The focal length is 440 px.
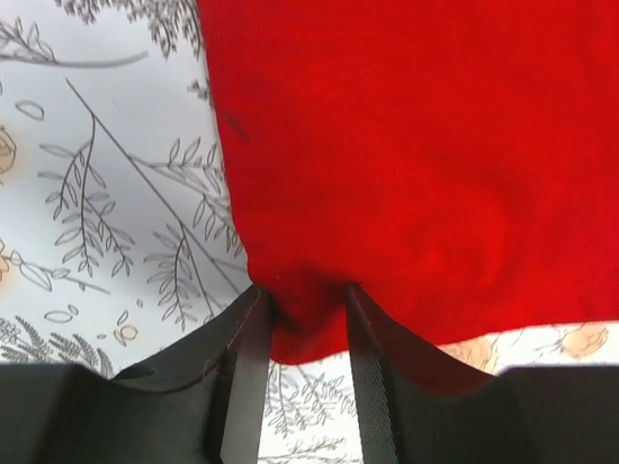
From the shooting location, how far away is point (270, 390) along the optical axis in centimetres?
17.3

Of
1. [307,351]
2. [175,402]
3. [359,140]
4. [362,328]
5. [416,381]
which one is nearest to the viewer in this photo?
[175,402]

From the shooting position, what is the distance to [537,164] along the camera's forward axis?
13.4cm

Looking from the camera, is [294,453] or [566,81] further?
[294,453]

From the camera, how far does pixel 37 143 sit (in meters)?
0.12

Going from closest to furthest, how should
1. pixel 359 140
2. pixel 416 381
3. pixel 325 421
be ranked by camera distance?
pixel 416 381, pixel 359 140, pixel 325 421

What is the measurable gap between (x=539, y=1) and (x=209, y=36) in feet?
0.28

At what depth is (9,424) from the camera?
1.21 inches

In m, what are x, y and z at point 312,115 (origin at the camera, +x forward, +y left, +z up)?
(0.122, -0.001, 0.032)

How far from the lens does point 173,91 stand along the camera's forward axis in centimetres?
11.9

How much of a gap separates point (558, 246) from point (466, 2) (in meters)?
0.09

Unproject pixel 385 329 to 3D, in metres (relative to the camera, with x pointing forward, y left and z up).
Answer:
(0.099, -0.017, -0.022)

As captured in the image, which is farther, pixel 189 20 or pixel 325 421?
pixel 325 421

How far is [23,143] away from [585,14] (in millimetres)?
155

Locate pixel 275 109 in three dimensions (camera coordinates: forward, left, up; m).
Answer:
(0.120, 0.009, 0.033)

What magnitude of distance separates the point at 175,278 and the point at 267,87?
0.229 ft

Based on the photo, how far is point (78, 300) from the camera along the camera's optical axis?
0.483ft

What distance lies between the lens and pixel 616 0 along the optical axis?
0.372 ft

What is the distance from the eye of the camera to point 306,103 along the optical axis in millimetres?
120

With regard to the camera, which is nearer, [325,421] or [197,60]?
[197,60]

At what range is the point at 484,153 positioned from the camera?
0.432 feet

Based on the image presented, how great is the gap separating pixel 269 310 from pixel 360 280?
31mm

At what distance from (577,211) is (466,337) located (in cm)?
5.9
